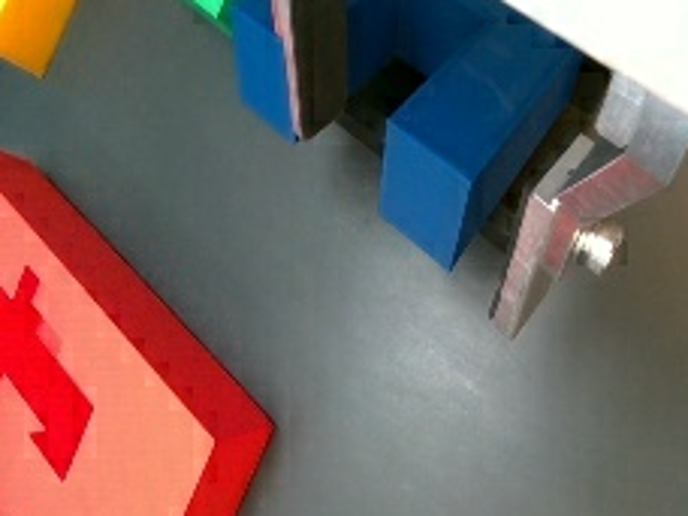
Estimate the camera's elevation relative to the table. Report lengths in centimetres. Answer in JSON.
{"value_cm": 23}
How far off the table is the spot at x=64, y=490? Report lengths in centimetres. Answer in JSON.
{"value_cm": 5}
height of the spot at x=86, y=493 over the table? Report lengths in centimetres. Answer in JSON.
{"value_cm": 5}
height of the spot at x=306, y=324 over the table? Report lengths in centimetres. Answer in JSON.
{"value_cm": 0}
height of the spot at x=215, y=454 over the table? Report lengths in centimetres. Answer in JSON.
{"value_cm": 5}
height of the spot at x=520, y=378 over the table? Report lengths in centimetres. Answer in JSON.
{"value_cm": 0}
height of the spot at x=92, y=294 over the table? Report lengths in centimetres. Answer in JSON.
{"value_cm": 5}
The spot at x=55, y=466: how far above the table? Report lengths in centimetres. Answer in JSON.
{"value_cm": 5}
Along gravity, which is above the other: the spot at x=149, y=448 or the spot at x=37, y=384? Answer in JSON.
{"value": "spot at x=149, y=448"}
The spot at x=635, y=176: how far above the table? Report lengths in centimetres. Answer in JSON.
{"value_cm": 12}
